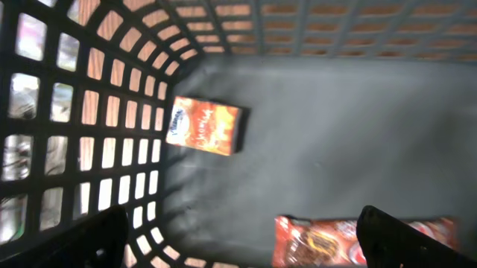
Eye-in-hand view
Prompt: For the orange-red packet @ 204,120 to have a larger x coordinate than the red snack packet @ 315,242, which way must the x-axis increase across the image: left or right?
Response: Left.

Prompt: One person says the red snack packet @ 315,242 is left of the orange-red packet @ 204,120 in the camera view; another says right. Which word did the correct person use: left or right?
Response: Right.

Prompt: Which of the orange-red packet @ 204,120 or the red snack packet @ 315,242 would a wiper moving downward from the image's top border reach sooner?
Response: The orange-red packet.

